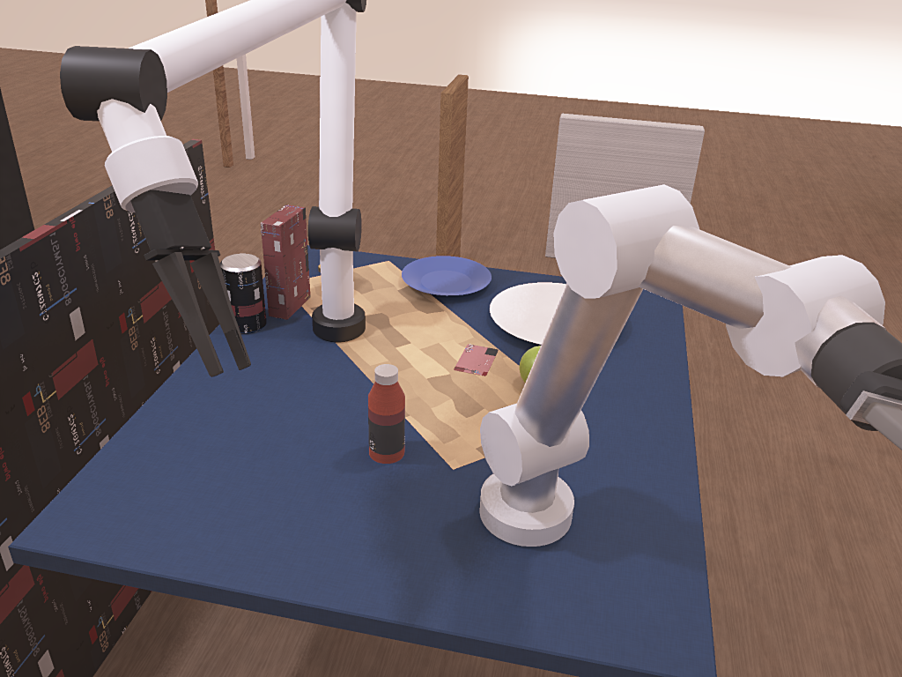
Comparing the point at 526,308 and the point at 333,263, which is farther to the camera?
the point at 526,308

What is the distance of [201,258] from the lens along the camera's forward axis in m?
0.79

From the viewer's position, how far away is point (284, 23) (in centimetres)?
100.4

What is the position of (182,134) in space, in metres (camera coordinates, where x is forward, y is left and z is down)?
(4.437, 1.492, -1.134)

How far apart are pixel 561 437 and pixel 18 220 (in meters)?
2.11

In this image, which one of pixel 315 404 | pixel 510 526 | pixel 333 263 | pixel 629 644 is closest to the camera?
pixel 629 644

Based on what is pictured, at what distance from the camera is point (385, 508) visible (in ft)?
3.26

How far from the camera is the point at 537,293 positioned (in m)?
1.49

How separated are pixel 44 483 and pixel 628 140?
2288mm

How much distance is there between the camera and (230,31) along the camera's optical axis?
898 mm

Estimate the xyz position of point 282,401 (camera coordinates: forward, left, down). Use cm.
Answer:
(118.1, 25.0, 9.3)

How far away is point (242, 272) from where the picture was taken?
1286 mm

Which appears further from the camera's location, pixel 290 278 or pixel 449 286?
pixel 449 286

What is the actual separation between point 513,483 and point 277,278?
2.108 ft

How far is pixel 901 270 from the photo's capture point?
321.6 cm

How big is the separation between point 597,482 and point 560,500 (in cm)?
10.4

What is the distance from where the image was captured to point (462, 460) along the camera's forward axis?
1.08 m

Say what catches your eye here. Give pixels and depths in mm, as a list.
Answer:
- card (476, 360): 1300 mm
- box (285, 261): 1345 mm
